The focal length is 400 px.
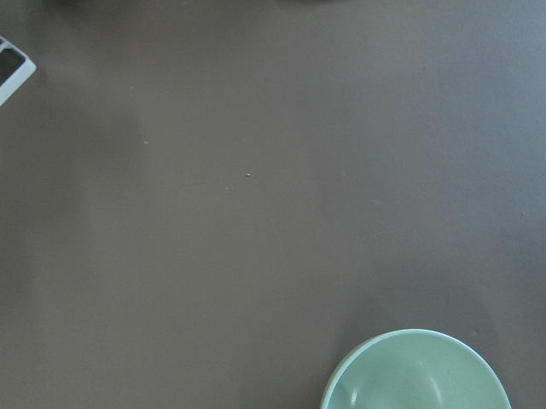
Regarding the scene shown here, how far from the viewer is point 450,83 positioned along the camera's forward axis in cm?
37.4

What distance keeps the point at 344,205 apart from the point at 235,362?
0.156 metres

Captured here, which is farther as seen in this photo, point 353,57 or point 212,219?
point 353,57

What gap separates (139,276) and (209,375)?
3.72 inches

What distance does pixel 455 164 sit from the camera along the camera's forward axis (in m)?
0.359

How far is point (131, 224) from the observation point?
1.057ft

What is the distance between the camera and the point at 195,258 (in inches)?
12.68

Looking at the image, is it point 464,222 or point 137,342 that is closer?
point 137,342

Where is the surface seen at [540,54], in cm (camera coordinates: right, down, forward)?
(26.5, -15.2, 39.0)

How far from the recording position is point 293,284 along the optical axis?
32.6cm

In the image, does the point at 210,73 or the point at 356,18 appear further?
the point at 356,18

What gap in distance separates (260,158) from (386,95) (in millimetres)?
133

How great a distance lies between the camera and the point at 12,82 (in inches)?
12.95

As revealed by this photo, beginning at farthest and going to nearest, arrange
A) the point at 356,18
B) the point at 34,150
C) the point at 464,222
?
the point at 356,18, the point at 464,222, the point at 34,150

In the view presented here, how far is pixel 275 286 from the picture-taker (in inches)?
12.75

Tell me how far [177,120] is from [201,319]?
0.553 feet

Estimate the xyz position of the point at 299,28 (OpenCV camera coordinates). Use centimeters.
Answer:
(2.4, -16.7, 37.0)

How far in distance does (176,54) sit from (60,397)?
0.294 meters

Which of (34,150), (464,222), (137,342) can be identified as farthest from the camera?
(464,222)

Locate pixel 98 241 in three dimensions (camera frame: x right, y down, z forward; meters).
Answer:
(-0.140, 0.028, 0.317)

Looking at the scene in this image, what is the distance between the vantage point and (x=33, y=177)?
1.056 feet

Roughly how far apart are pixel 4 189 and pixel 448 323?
1.245ft

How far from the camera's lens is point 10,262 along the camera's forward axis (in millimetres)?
308
